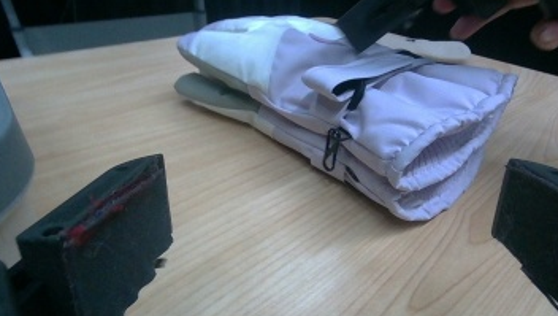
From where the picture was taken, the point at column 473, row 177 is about 219 millimeters away.
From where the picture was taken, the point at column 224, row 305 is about 143 millimeters away.
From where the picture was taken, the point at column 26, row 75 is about 363 millimeters away.
